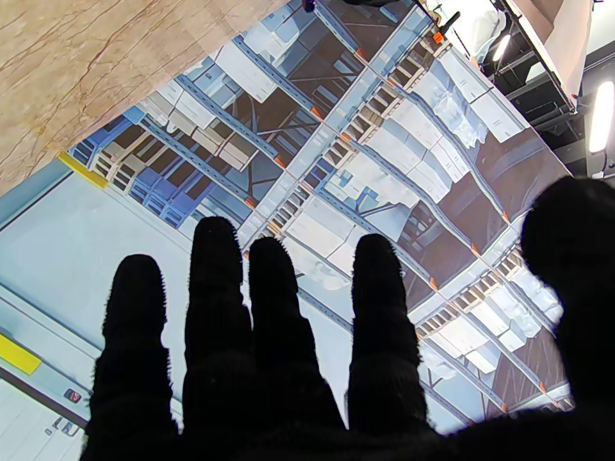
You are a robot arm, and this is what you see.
Prompt: How much deeper does the spot at (604,141) sit in the image than the spot at (363,362) (m)?
Response: 3.528 m

Prompt: Camera-to-spot at (122,228) range (m)?
Response: 0.448 m

Prompt: In terms of distance from the camera, by what margin does the spot at (195,83) exceed the spot at (35,25) (m)?
Response: 0.331 m

